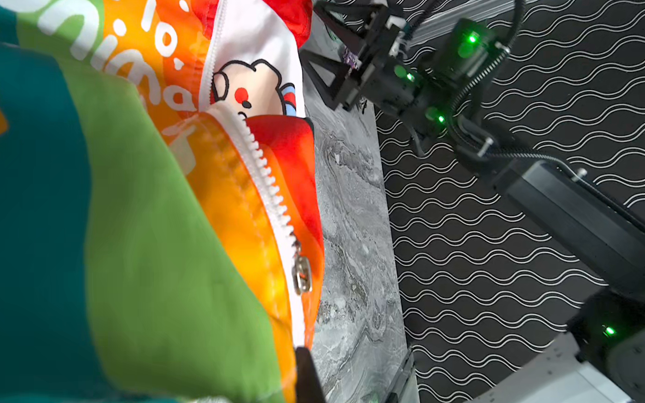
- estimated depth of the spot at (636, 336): 0.336 metres
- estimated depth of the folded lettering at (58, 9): 0.127 metres
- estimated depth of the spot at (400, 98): 0.377 metres
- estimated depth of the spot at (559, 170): 0.351 metres
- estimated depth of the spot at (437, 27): 0.788 metres
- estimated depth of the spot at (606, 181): 0.645 metres
